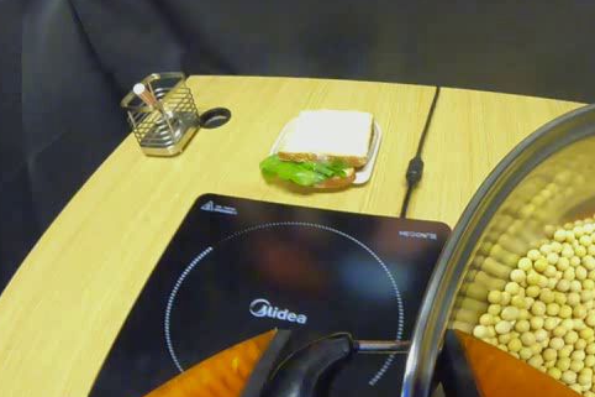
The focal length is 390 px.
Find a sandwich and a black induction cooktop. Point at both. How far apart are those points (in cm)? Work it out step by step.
Sandwich: pixel (322, 147), depth ≈ 44.7 cm
Black induction cooktop: pixel (245, 296), depth ≈ 28.9 cm
Gap in the image plane ≈ 15.0 cm
Depth gap = 44.7 - 28.9 = 15.8 cm
Straight-line distance = √(gap in the image plane² + depth gap²) = √(15.0² + 15.8²) = 21.8 cm
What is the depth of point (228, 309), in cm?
27.9
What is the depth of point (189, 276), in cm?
30.3
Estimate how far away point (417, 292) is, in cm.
28.8
